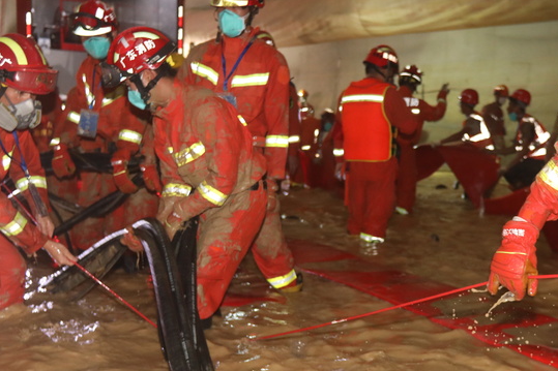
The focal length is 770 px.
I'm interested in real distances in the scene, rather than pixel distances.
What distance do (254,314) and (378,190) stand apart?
3.04 meters

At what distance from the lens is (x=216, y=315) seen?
5.24 m

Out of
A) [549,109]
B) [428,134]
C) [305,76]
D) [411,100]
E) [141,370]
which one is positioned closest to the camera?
[141,370]

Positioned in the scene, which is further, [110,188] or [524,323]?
[110,188]

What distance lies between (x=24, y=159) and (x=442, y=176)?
403 inches

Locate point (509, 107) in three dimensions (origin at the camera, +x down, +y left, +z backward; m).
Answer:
(-1.12, -3.31, -10.89)

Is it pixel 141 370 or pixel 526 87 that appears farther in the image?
pixel 526 87

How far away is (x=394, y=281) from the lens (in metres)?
6.06

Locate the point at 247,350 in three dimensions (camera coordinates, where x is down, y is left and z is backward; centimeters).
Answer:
(95, 18, -446)

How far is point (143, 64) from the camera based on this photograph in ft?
14.5

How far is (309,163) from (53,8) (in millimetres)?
4424

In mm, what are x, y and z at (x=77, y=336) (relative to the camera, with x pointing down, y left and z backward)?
(920, 1213, -4819)

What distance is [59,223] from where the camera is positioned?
6.38 metres

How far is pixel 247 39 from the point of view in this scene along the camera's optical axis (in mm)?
5972

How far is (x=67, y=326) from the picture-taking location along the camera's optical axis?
505 cm

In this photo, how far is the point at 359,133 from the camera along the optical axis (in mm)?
8017

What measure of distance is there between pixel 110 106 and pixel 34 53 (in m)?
2.15

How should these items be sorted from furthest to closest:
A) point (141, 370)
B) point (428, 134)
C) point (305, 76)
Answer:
1. point (305, 76)
2. point (428, 134)
3. point (141, 370)

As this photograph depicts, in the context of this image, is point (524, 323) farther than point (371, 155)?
No

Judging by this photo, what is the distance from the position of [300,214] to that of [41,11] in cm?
445

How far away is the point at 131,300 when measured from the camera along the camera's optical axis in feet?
18.8

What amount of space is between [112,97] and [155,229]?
3.42 m

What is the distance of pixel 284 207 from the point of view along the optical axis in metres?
10.6
